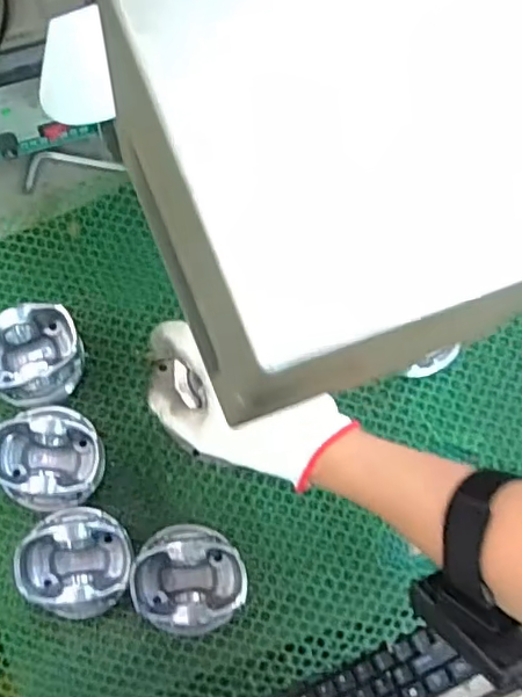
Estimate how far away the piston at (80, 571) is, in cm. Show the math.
Edges: (12, 563), (132, 563)
Real size ~ 9.0 cm
Apparent size = 132 - 12 = 120 px
Focal length ~ 680 px
Distance from the camera = focal length * real size / apparent size = 680 * 9.0 / 120 = 51.0 cm
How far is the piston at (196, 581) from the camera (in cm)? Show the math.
Edges: (130, 581), (248, 581)
Real size ~ 8.8 cm
Apparent size = 248 - 130 = 118 px
Distance from the camera = focal length * real size / apparent size = 680 * 8.8 / 118 = 50.7 cm
